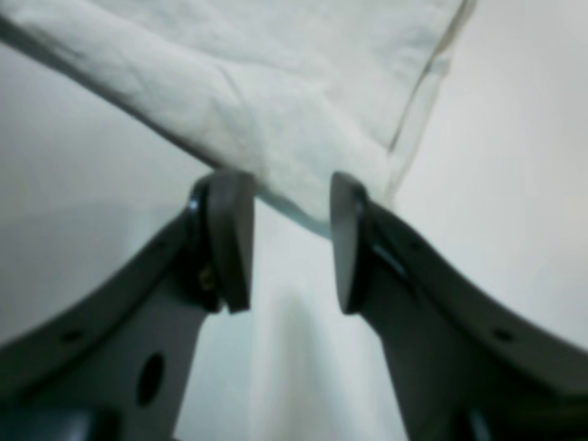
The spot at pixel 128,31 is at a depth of 15.8 centimetres.
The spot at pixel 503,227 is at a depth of 17.1 centimetres.
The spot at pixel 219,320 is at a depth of 15.5 centimetres.
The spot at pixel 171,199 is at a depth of 15.6 centimetres.
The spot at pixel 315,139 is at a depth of 16.1 centimetres.
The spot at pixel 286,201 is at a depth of 16.0 centimetres.
